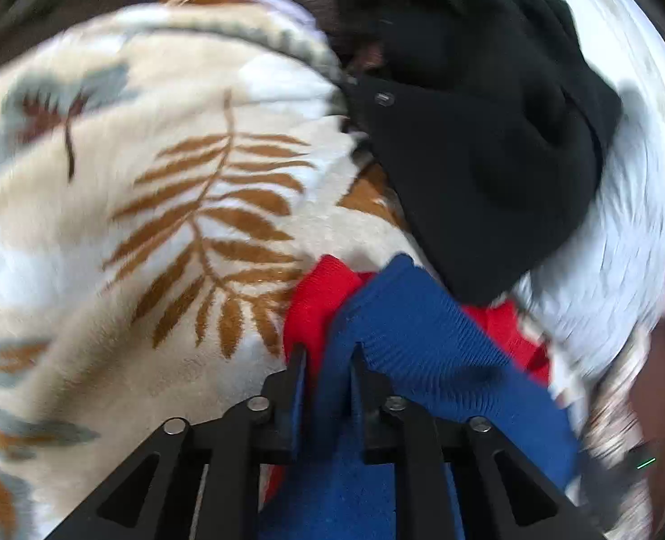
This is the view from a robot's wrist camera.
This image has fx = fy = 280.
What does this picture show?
A black gripper reaches into a pile of fabrics, with blue, red and black cloth lying by a cream blanket with a brown leaf pattern.

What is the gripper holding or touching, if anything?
Blue ribbed cloth

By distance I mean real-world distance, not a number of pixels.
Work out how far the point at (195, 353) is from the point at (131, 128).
11.7 cm.

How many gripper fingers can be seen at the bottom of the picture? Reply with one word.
Two

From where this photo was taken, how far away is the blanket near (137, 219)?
9.3 cm.

